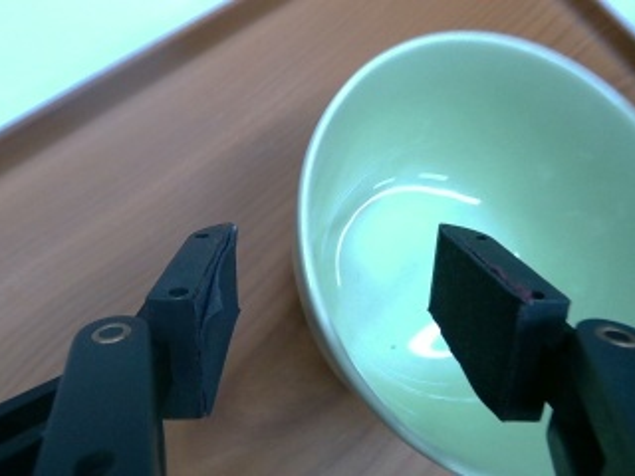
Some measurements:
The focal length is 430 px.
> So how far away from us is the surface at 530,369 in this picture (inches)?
approximately 3.0 inches
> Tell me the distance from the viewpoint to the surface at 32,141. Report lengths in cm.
approximately 14.1 centimetres
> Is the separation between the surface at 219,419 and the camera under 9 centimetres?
no
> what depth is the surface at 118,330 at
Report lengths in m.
approximately 0.068 metres
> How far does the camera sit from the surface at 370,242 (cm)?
approximately 16.9 centimetres
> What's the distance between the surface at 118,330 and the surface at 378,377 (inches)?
approximately 4.2 inches
